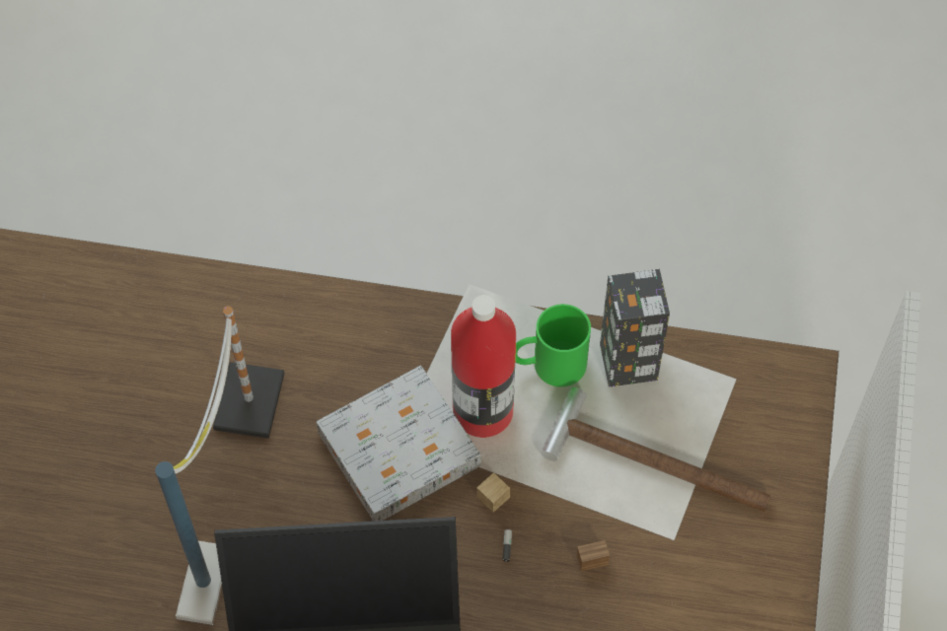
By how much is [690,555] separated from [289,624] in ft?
1.835

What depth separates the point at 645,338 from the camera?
264.0 centimetres

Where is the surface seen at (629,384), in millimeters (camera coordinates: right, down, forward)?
(227, 100, 2758)

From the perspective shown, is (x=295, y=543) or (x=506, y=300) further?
(x=506, y=300)

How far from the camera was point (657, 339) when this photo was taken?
2.648 meters

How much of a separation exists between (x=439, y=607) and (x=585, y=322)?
45.9 centimetres

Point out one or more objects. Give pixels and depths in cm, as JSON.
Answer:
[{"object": "box", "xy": [399, 444], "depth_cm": 267.2}, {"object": "hammer", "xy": [640, 454], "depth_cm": 268.0}]

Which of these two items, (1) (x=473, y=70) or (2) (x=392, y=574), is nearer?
(2) (x=392, y=574)

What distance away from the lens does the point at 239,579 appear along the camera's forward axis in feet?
8.202

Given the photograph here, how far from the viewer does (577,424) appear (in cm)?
270.1

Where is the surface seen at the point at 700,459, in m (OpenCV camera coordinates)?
(0.323, 0.206, 2.702)

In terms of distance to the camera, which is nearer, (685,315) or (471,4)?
(685,315)

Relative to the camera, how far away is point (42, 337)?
110.24 inches

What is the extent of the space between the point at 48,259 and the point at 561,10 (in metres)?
1.391

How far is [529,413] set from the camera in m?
2.738

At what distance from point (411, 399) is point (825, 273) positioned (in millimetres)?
1147

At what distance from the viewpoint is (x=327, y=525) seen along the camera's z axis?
2.457 metres

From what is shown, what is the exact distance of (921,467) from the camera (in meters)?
3.362
